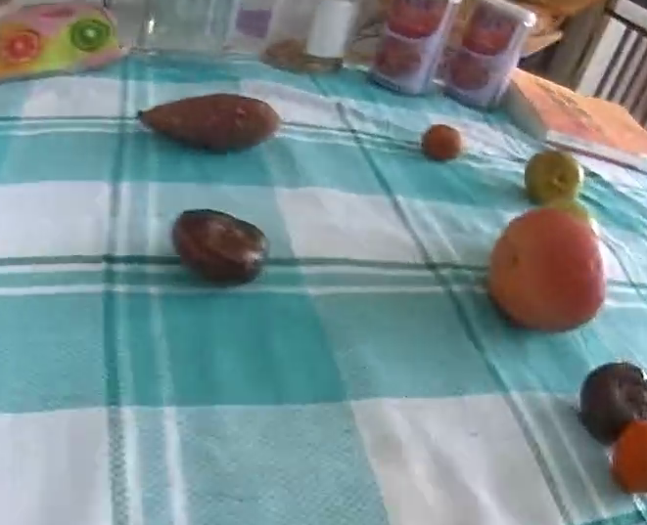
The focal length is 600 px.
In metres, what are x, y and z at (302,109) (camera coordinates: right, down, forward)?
(-0.018, -0.128, 0.495)

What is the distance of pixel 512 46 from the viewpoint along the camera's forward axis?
58.0 cm

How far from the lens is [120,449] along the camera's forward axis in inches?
8.18

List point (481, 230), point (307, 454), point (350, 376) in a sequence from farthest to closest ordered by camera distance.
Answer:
point (481, 230) > point (350, 376) > point (307, 454)

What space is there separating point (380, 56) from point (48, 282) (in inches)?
16.69

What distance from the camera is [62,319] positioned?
25.3cm

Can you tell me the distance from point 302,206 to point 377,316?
10.1 centimetres

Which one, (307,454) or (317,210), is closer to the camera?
(307,454)

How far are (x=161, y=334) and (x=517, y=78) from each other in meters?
0.545

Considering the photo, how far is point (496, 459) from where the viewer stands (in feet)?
0.794

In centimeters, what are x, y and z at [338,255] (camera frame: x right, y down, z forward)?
(0.8, -0.4, 33.8)

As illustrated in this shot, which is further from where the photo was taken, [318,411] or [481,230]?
[481,230]

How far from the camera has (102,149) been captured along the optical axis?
1.251 feet

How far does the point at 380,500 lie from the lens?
215mm

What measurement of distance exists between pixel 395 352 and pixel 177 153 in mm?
207

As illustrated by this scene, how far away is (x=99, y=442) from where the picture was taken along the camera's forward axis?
8.19 inches

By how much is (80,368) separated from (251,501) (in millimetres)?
92

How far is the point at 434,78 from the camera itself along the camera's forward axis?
0.601 metres

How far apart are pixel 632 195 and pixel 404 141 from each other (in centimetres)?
25.2

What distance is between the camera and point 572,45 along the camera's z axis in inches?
94.04

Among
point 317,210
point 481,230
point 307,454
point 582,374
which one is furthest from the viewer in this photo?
point 481,230

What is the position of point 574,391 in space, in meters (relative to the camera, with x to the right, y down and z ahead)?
(0.132, 0.064, 0.294)
